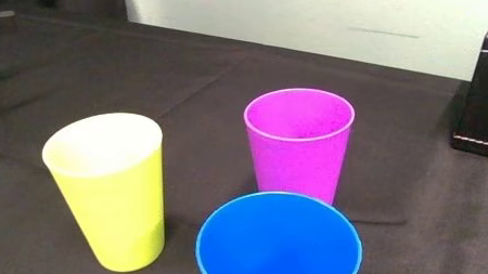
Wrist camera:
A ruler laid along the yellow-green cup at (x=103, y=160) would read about 4 in.
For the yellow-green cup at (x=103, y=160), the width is 2 in.
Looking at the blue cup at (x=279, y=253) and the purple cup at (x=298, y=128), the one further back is the purple cup.
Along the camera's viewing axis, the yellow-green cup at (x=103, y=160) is 10 in out.
